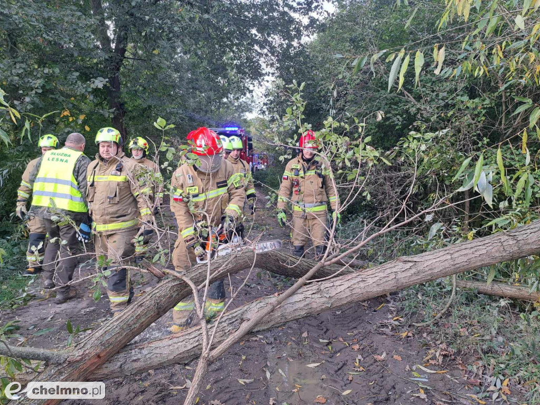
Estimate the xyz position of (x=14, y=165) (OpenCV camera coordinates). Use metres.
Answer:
(-4.09, -0.60, 5.25)

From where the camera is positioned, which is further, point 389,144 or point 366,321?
point 389,144

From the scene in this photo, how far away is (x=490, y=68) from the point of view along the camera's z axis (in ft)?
10.7

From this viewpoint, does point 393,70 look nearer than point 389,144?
Yes

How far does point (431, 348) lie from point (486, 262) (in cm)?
121

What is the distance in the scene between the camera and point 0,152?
19.0 ft

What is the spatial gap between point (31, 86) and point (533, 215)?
21.3 ft

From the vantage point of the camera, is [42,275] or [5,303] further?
[42,275]

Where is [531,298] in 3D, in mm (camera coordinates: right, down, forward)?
(2490, 915, 3122)

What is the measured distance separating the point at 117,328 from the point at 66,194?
7.71ft

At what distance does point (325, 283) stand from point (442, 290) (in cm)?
196

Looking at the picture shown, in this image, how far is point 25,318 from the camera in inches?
154

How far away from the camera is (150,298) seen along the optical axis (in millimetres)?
2609

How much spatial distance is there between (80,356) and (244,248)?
4.73 feet

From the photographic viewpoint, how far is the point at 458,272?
268 centimetres

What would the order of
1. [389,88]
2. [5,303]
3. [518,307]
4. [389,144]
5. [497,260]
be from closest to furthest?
1. [389,88]
2. [497,260]
3. [518,307]
4. [5,303]
5. [389,144]

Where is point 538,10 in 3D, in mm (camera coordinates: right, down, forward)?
(2498, -1791, 3060)

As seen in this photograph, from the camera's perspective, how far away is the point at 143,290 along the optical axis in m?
4.66

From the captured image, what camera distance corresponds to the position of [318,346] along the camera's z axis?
344 centimetres

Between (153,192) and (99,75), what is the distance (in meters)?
4.04

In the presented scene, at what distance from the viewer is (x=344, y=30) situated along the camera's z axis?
7046 millimetres

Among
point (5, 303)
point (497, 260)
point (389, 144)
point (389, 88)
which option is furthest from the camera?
point (389, 144)

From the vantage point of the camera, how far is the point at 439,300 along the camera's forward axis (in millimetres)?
3796
